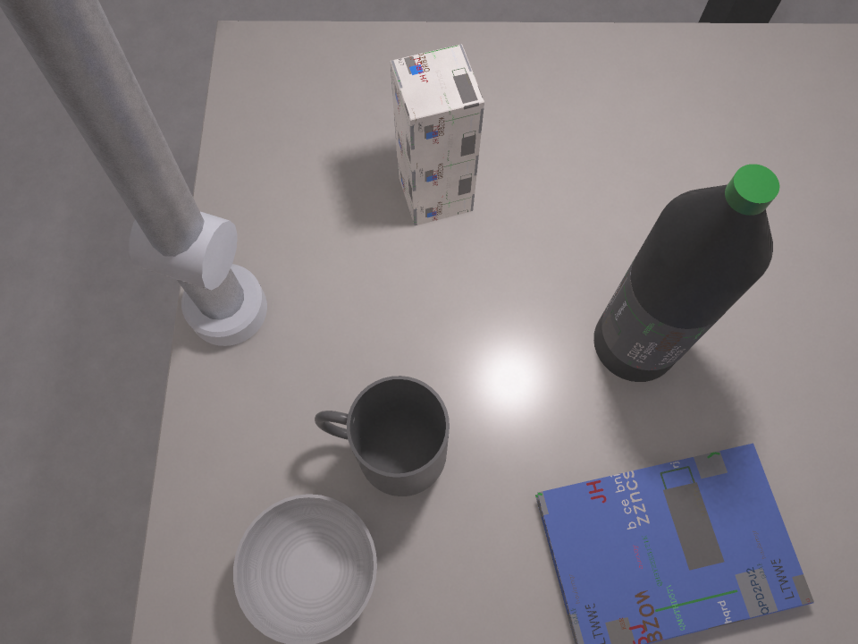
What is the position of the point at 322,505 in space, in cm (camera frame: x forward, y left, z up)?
(69.0, 9.9, -17.0)

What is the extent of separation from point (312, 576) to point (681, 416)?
39.5 cm

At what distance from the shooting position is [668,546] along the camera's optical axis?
0.692 metres

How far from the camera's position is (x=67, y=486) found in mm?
1644

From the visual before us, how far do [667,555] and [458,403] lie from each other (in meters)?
0.242

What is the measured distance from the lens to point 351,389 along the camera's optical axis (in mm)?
765

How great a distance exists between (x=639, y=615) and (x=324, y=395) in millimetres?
362

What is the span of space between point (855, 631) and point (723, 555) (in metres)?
0.136

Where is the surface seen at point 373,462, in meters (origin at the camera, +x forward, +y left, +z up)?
(0.733, 0.055, -0.138)

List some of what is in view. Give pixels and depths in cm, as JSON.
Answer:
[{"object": "bowl", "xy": [305, 569], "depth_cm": 69.8}, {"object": "bottle", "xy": [688, 275], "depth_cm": 55.0}]

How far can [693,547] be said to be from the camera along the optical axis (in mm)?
692

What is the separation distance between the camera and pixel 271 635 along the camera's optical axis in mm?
635

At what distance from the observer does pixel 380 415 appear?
745mm

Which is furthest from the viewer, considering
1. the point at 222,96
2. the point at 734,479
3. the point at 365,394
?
the point at 222,96

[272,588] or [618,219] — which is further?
[618,219]

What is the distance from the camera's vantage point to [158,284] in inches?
71.60

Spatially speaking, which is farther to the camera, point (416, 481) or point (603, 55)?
point (603, 55)

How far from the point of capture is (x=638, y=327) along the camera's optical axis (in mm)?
658
